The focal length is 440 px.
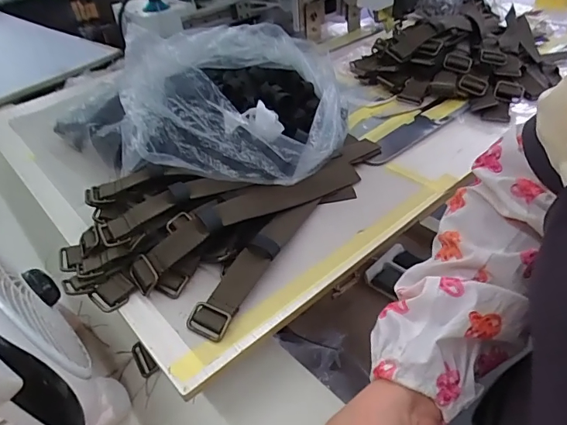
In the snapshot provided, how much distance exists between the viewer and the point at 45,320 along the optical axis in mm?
383

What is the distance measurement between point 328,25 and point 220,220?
74.2cm

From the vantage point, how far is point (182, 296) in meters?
0.472

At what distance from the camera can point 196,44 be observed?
62.9 cm

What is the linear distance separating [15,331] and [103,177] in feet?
1.191

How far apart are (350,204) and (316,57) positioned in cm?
26.2

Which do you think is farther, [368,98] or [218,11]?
[218,11]

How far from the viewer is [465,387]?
296 millimetres

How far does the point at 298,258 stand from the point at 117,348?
0.789 ft

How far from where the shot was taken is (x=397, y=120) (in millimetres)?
710

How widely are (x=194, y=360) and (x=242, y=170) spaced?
222 millimetres

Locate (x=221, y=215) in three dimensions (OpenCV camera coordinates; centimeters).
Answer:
(-7.0, 0.4, 49.4)

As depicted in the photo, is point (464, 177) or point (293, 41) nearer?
point (464, 177)

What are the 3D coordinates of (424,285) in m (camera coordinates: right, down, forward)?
(0.099, 0.051, 0.310)

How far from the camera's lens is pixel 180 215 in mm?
510

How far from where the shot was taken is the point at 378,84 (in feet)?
2.563

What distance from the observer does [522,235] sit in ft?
1.072

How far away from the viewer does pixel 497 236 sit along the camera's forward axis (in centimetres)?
33.0

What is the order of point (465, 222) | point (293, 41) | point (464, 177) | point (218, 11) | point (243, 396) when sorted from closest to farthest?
point (465, 222) < point (243, 396) < point (464, 177) < point (293, 41) < point (218, 11)

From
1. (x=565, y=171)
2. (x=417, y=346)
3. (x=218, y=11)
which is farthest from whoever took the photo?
(x=218, y=11)

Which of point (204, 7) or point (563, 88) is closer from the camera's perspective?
point (563, 88)

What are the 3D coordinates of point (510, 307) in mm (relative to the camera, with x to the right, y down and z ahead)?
(155, 65, 302)

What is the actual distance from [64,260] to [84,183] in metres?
0.151
